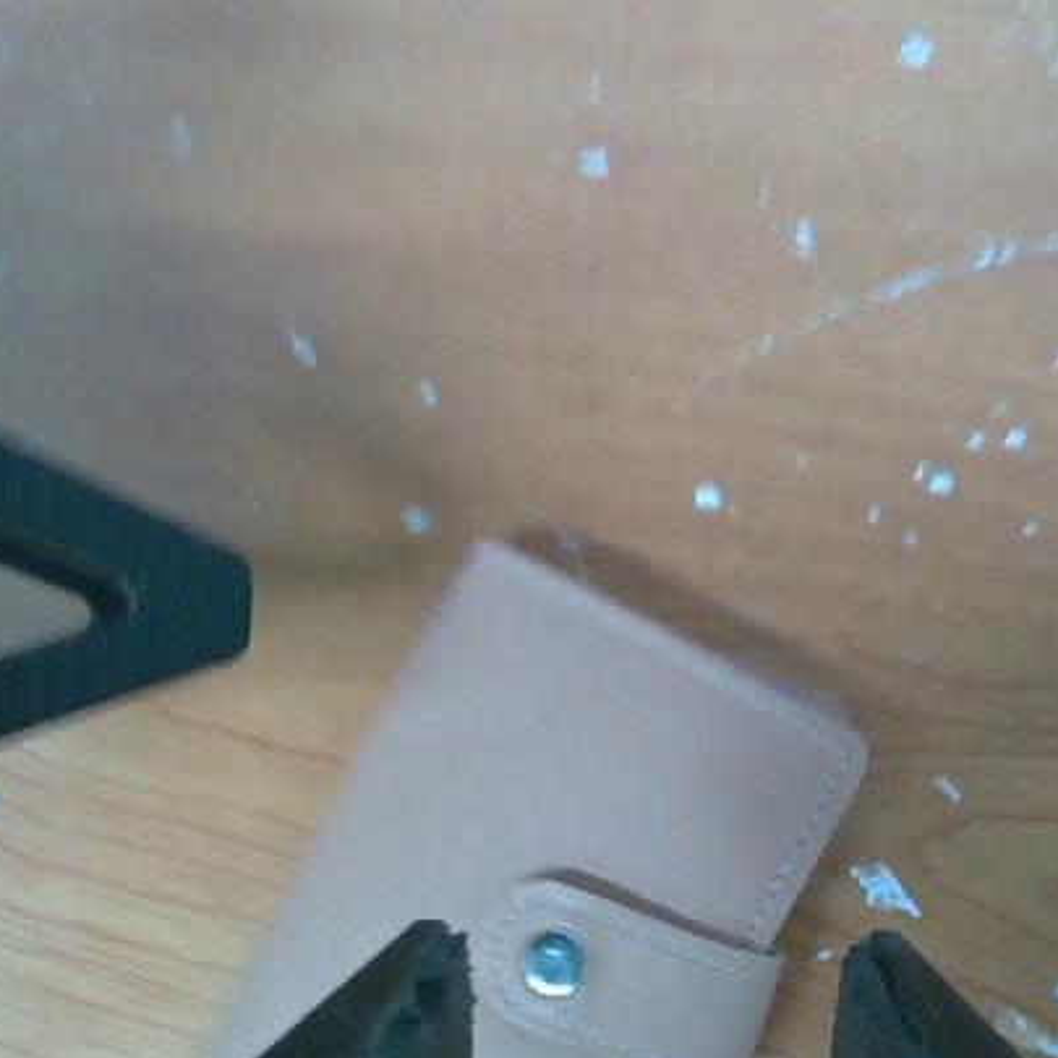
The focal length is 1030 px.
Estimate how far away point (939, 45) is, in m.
0.203
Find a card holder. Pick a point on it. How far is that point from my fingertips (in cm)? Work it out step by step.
Where the fingertips would meet: pixel (665, 970), depth ≈ 9.6 cm
Card holder: pixel (578, 790), depth ≈ 16.1 cm
Forward = object depth - fingertip depth = 16.1 - 9.6 = 6.5 cm
Right of the fingertips ≈ -1.3 cm
Down from the fingertips ≈ -0.6 cm
Straight-line distance = √(forward² + right² + down²) = √(6.5² + (-1.3)² + (-0.6)²) = 6.7 cm
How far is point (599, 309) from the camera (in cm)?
20.4
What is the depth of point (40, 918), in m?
0.195
